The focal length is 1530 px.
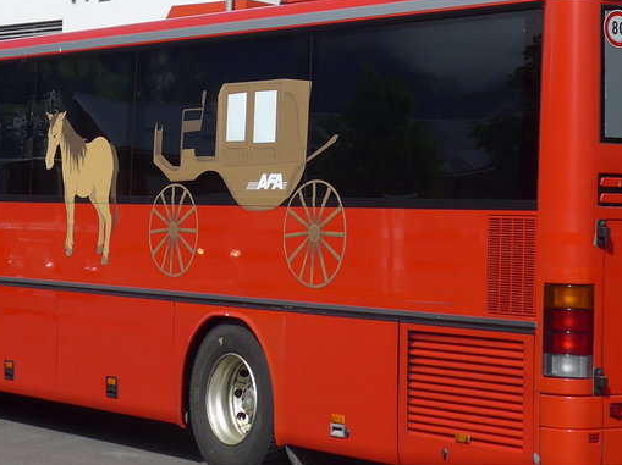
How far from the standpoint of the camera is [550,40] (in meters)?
8.31

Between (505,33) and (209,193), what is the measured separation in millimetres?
2874

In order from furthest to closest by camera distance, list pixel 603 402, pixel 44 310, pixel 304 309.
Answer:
pixel 44 310 > pixel 304 309 > pixel 603 402

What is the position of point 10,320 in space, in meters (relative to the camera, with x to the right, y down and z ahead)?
(-2.52, 0.73, 12.89)

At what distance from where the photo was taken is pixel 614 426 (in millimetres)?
8306

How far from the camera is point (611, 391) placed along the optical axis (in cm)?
831

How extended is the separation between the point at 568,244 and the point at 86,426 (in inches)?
244

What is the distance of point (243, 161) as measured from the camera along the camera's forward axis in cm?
1035

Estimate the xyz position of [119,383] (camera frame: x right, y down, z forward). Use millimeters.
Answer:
(-1444, 1135, 11604)

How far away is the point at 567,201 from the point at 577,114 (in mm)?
476

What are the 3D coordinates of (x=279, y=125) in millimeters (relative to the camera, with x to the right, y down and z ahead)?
(-210, -709, 10053)

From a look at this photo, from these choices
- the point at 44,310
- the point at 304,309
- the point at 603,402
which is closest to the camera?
the point at 603,402

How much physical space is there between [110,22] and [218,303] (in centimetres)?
1225

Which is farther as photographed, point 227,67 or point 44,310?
point 44,310

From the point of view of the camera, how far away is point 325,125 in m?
9.72

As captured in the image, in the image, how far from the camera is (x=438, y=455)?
891 centimetres

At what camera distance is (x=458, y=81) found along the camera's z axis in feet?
29.0

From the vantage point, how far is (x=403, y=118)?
916cm

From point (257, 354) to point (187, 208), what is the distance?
124 cm

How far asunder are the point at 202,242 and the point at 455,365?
255cm

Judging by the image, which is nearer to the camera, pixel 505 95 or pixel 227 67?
pixel 505 95

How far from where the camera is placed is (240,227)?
1038 cm

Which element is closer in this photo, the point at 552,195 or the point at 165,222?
the point at 552,195
